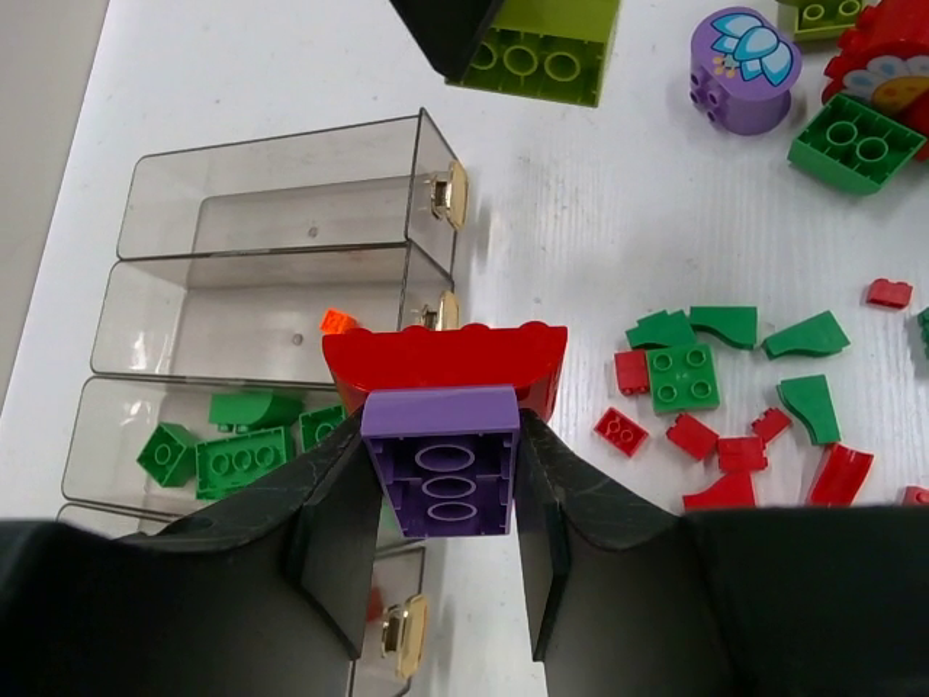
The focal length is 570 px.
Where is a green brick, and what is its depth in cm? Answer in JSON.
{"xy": [852, 148], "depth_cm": 27.9}
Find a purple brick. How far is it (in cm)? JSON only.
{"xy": [743, 64], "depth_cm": 29.2}
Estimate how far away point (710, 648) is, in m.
0.034
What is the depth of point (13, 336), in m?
0.482
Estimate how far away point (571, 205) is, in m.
0.343
